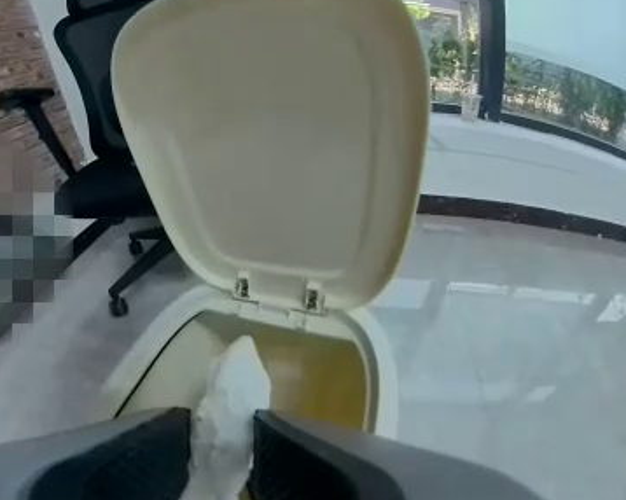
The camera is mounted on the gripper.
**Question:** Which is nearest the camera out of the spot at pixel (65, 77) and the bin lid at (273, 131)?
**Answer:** the bin lid at (273, 131)

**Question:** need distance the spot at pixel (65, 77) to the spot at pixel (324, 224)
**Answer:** about 1.544 m

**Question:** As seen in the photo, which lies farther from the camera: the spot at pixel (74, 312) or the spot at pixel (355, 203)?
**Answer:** the spot at pixel (74, 312)

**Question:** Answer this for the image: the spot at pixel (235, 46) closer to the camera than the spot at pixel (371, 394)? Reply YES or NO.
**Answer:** YES

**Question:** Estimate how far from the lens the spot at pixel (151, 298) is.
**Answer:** about 0.755 m

